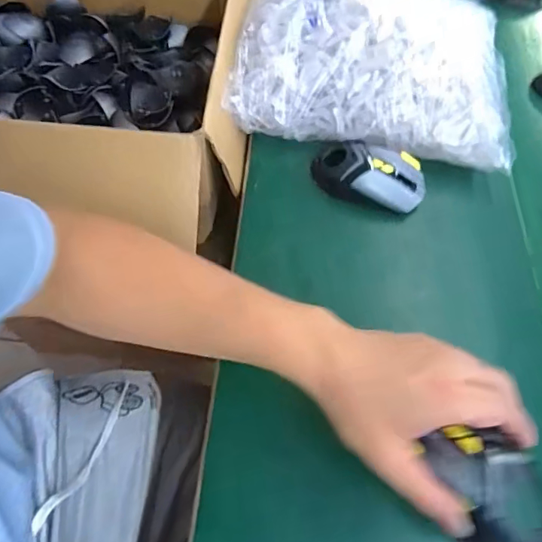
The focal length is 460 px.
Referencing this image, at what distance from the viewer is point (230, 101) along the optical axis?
465mm

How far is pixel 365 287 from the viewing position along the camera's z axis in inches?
17.60

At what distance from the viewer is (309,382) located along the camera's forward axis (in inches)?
13.04

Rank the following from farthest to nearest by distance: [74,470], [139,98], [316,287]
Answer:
[139,98] → [74,470] → [316,287]

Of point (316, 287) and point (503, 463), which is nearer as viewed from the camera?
point (503, 463)

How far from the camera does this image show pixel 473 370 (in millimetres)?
324

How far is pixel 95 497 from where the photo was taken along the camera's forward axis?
47.4cm

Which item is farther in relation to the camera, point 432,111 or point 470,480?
point 432,111

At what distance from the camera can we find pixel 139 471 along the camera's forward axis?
0.502 meters

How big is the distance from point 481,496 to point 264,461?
15.4 cm

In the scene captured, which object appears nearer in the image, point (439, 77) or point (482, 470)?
point (482, 470)

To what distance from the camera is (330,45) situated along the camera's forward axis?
0.480 meters

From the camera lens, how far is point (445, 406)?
310 mm

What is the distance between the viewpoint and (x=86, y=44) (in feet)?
2.173

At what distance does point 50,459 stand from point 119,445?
0.062m

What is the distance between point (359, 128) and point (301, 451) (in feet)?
1.041

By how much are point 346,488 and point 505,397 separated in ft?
0.456

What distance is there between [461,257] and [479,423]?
0.652 feet

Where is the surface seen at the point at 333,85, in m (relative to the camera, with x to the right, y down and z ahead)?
(0.068, -0.202, 0.473)

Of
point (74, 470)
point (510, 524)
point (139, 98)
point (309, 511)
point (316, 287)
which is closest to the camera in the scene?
point (510, 524)

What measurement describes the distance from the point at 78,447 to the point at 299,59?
0.461 metres

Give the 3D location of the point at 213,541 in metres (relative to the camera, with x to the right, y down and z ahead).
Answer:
(-0.039, 0.185, 0.361)

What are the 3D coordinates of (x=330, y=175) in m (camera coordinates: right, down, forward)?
(0.065, -0.104, 0.480)
